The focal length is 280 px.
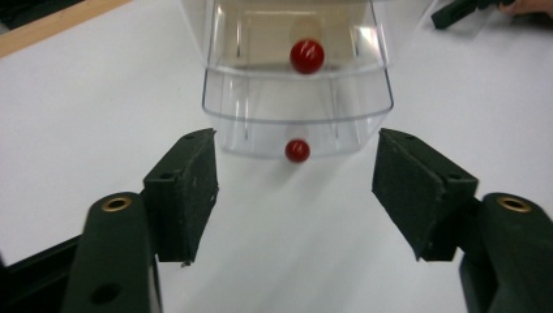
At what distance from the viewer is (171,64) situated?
299 millimetres

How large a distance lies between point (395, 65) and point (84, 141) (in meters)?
0.307

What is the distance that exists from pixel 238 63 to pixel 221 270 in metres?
0.187

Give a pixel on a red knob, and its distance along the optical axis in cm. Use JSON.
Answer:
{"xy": [298, 151], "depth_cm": 19.0}

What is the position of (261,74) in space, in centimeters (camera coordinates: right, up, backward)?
(-1.4, 8.2, -28.5)

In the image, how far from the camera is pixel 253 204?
0.668ft

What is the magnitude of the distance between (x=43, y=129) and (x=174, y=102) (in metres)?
0.112

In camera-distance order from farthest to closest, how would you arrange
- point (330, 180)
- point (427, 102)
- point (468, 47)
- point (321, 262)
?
point (468, 47) > point (427, 102) > point (330, 180) > point (321, 262)

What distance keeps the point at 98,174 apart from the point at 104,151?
2.2cm

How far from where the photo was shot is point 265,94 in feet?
0.889

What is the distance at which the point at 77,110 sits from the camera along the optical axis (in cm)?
25.8

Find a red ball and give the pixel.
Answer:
(308, 55)

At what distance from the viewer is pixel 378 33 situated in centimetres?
33.6

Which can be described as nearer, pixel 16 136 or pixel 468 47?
pixel 16 136

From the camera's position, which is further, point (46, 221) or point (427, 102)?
point (427, 102)

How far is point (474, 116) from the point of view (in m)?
0.255

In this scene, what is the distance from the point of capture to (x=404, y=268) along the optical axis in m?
0.177

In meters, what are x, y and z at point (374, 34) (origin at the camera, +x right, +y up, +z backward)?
(0.119, 0.145, -0.334)

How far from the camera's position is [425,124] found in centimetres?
25.0
